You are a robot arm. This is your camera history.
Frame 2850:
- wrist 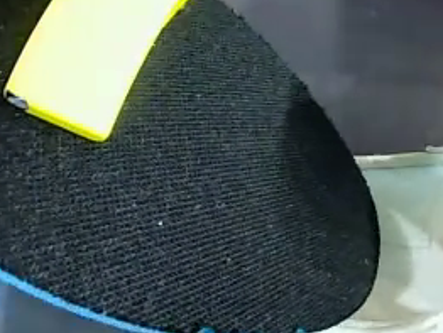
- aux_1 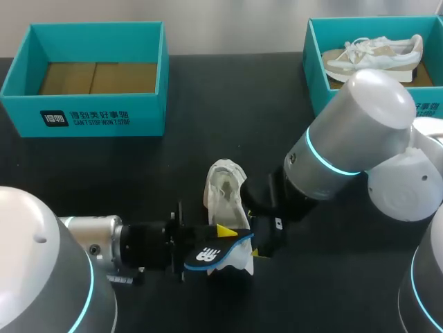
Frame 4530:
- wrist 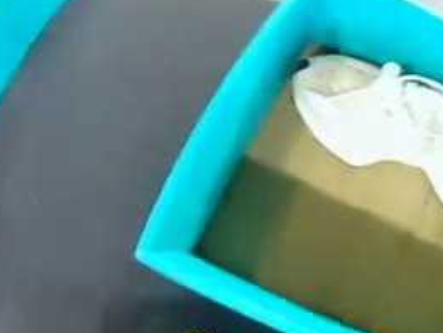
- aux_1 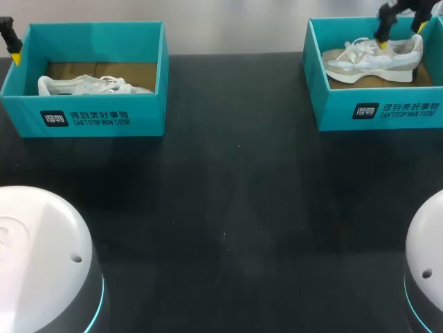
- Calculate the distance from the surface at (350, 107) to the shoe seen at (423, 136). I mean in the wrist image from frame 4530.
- approximately 7.3 cm
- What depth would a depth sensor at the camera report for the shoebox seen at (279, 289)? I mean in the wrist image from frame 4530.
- approximately 35.0 cm
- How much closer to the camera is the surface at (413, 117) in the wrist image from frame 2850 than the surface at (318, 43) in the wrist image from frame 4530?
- 17.6 cm
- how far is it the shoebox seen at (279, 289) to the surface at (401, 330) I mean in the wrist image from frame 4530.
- approximately 14.1 cm
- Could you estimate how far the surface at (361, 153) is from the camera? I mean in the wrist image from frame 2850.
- approximately 23.4 cm
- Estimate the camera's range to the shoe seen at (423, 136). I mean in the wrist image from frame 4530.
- approximately 27.1 cm
